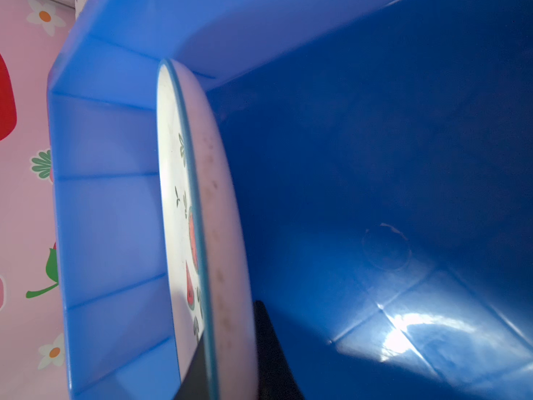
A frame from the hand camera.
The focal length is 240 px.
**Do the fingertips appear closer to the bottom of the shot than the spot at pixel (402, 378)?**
no

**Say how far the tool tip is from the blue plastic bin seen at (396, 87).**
around 115 mm

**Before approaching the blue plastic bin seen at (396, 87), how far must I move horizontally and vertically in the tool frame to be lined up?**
72 mm right, then 72 mm up

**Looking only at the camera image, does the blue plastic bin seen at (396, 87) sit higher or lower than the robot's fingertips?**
higher

